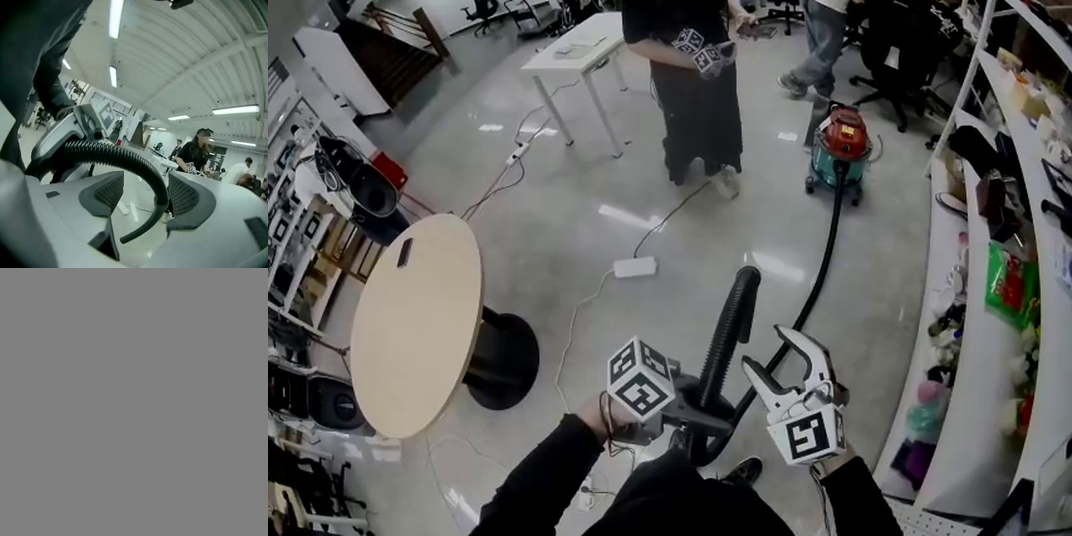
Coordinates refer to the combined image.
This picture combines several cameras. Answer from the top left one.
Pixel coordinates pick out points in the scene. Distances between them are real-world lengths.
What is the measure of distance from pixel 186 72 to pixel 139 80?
5.713 feet

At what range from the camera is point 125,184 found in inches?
64.71

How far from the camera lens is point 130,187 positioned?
160.0cm

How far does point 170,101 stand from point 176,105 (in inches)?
13.40

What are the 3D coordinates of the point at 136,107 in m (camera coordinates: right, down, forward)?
(0.154, -1.641, 4.690)

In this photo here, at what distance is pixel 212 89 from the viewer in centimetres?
131.9

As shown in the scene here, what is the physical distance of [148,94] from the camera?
3.27 m

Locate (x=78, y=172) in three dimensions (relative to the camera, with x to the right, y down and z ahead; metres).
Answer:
(-1.023, 0.694, 1.253)

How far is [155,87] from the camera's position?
8.507 ft

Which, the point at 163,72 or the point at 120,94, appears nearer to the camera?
the point at 163,72

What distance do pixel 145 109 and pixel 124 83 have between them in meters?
2.10

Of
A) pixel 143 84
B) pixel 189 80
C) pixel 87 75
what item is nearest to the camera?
pixel 189 80

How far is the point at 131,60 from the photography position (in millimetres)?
1812

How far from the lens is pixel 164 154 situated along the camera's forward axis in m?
5.09

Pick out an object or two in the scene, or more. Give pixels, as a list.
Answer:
- hose [136, 160]

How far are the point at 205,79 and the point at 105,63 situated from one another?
10.503 ft

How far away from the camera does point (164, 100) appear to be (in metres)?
3.07

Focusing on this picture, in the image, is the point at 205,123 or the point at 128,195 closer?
the point at 128,195
